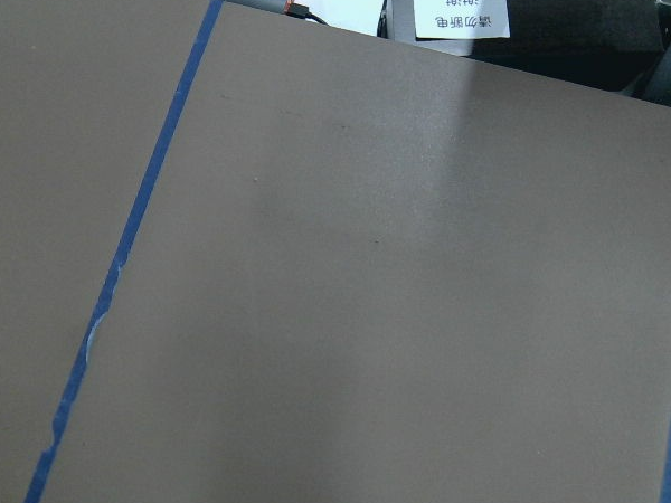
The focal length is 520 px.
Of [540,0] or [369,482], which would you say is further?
[540,0]

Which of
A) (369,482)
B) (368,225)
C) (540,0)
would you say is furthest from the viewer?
(540,0)

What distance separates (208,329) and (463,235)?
19.5 cm

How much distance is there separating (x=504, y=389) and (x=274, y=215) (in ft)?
0.67

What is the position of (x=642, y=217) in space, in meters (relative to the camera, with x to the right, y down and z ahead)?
(0.224, -0.025, 0.378)

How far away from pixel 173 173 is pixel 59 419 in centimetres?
18.9

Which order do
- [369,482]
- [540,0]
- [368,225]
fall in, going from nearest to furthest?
[369,482] < [368,225] < [540,0]

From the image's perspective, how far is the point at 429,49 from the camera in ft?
1.33

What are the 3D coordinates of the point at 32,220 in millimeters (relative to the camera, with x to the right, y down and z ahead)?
(-223, -23, 380)

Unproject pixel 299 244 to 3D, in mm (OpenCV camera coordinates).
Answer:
(-26, -5, 375)

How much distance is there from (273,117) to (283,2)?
0.17 metres

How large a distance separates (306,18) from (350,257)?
0.883ft

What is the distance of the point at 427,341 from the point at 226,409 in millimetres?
146

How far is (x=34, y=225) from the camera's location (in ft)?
1.24

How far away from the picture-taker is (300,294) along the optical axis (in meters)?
0.37

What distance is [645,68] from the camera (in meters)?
0.45

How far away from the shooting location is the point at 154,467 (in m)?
0.35

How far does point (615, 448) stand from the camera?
1.140 ft

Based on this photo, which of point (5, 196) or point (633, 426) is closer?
point (633, 426)

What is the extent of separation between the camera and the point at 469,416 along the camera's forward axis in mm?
352

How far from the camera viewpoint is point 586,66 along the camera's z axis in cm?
44.9

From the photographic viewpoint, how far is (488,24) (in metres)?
0.44

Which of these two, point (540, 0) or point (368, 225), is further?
point (540, 0)
